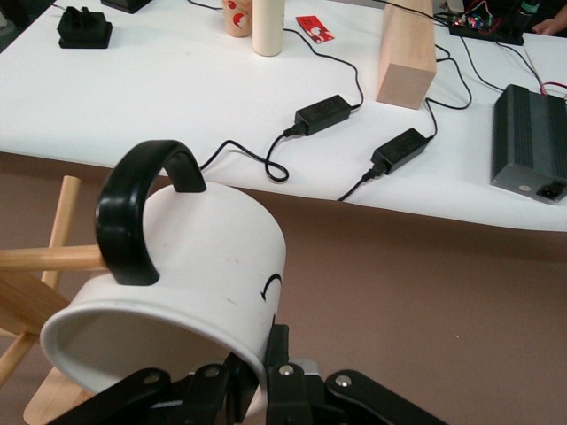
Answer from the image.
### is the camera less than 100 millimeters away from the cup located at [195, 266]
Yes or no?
No.

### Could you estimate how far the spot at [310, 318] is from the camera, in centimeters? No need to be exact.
Approximately 46 centimeters.

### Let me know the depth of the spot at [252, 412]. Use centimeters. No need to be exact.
Approximately 14 centimeters.

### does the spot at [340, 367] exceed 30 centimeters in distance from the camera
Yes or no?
Yes.

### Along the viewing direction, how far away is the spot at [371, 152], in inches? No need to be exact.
Approximately 26 inches.

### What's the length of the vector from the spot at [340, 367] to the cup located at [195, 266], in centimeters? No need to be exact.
Approximately 36 centimeters.

